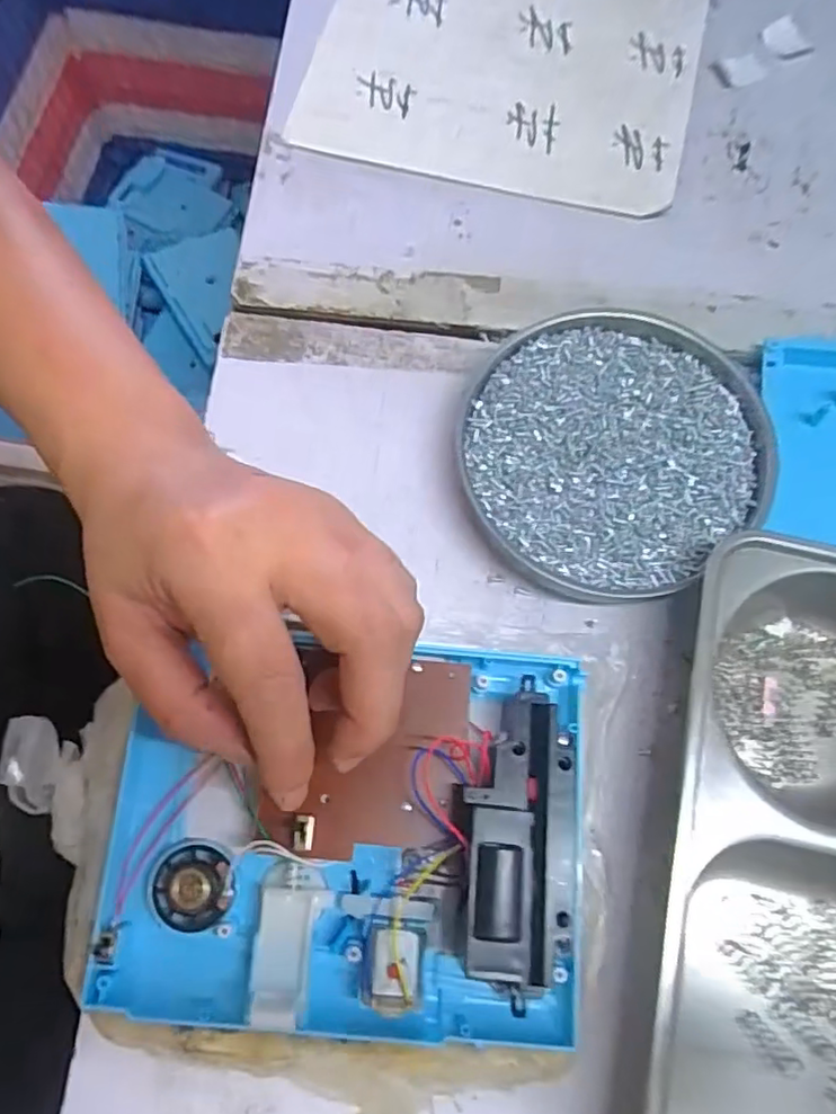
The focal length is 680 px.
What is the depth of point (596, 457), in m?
0.299
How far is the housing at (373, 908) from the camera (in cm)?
23.2
